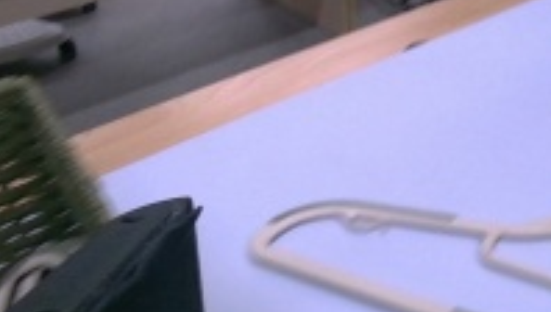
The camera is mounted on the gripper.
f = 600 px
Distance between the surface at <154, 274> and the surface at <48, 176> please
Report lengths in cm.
29.6
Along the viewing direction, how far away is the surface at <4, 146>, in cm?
33.7
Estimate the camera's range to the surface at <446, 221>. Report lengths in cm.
37.6
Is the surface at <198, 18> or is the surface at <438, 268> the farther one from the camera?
surface at <198, 18>
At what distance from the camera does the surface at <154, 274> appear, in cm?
8.3
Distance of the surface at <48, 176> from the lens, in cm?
35.8
